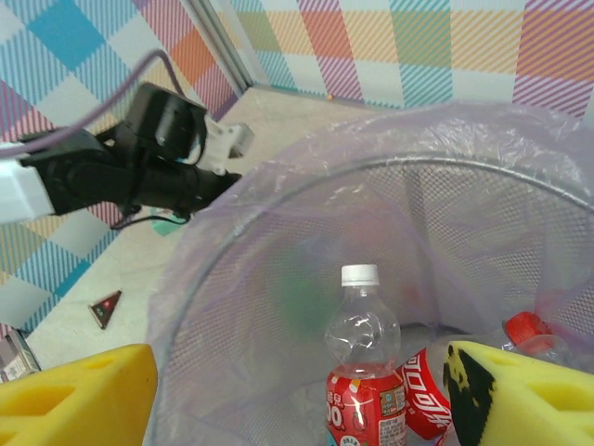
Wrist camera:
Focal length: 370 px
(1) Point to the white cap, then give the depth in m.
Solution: 360,275, 0.296 metres
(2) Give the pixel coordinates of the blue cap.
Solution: not visible
